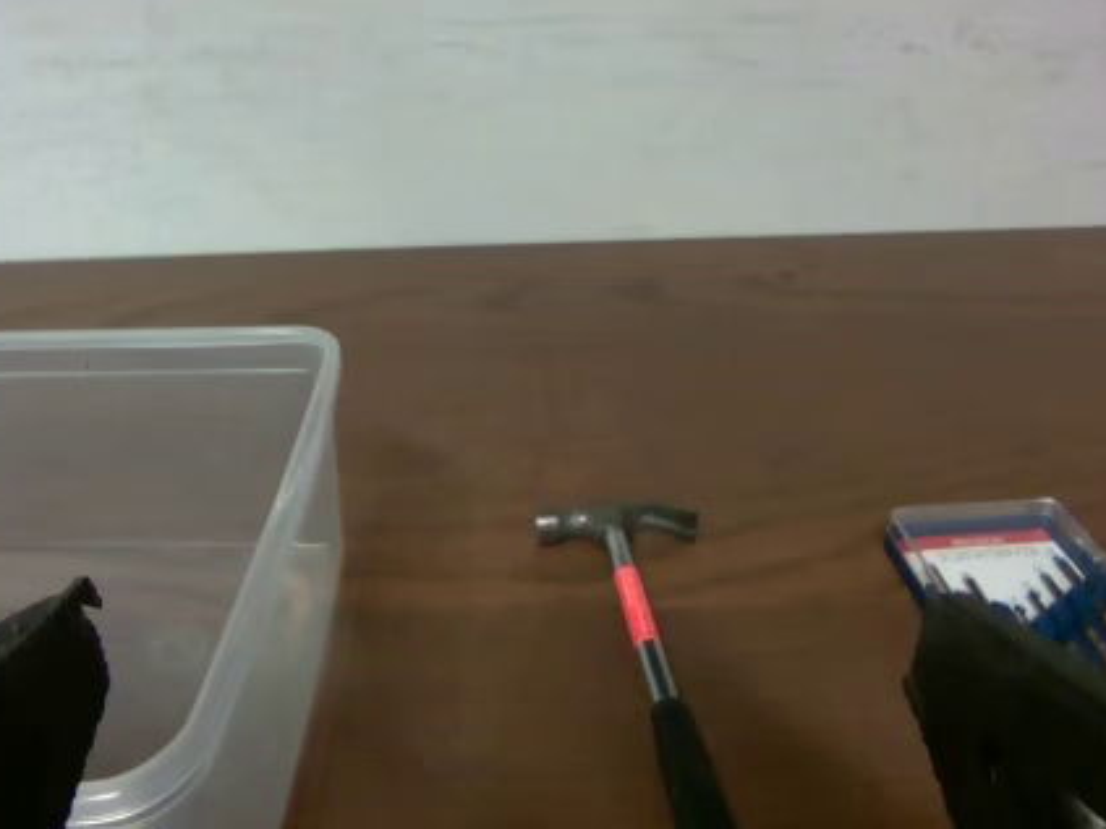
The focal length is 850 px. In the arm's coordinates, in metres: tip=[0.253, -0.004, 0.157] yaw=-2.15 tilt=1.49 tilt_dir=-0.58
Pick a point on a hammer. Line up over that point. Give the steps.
Hammer: at (602, 524)
Going straight down, the gripper lands: below the picture
Gap right in the picture: about 0.032 m
Gap up in the picture: about 0.209 m
Picture right, in the arm's axes = (cos(yaw), sin(yaw)) = (cos(-2.15), sin(-2.15)) = (-0.547, -0.837)
Picture up, in the arm's axes = (-sin(yaw), cos(yaw)) = (0.837, -0.547)
Move = gap right * picture right + gap up * picture up = 0.032 * (-0.547, -0.837) + 0.209 * (0.837, -0.547) = (0.157, -0.141) m
New position = tip + move = (0.253, -0.004) + (0.157, -0.141) = (0.410, -0.145) m
Length of the move = sqrt(0.157^2 + (-0.141)^2) = 0.211 m
Already lined up (within 0.02 m)? 0.211 >= 0.02, so no
